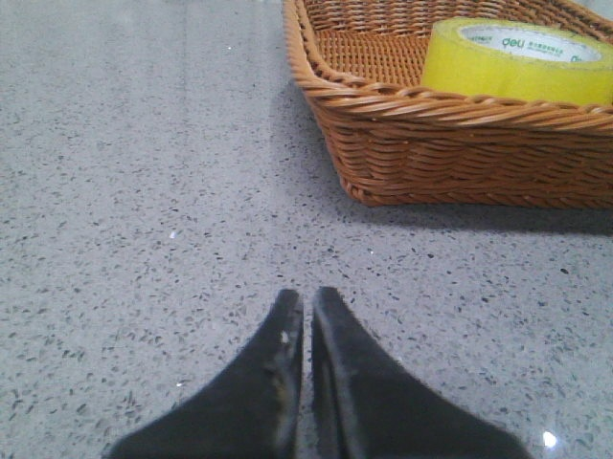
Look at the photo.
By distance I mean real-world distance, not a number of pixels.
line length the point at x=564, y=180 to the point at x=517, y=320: 7.8 centimeters
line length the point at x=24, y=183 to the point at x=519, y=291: 23.3 centimeters
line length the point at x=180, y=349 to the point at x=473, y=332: 10.7 centimeters
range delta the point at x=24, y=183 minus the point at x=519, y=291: 3.3 centimeters
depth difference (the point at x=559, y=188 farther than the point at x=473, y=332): 5.1 centimeters
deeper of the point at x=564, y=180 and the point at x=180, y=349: the point at x=564, y=180
